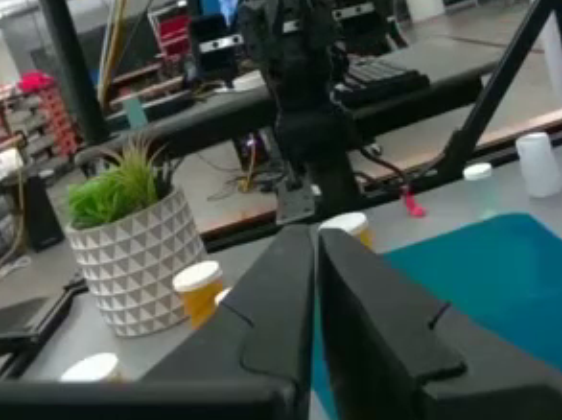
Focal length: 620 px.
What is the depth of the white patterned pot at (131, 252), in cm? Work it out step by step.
Physical span ≈ 9.9 cm
Edges: (89, 287), (201, 247)
Span in the image = √((201 - 89)² + (287 - 247)²) = 119 px
Distance = focal length · physical span / span in the image = 620 · 9.9 / 119 = 51.6 cm
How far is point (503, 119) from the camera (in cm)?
67.7
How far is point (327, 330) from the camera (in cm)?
9.2
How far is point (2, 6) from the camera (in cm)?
419.5
